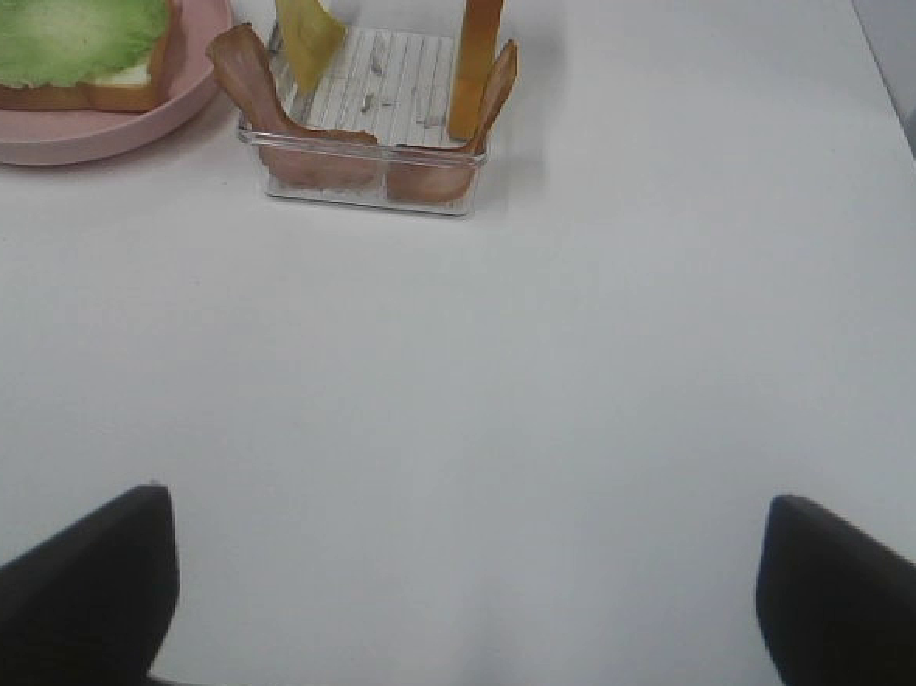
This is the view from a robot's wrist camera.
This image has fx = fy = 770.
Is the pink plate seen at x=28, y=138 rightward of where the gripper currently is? No
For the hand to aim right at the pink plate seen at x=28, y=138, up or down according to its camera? Up
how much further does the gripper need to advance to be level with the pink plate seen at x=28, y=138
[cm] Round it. 33 cm
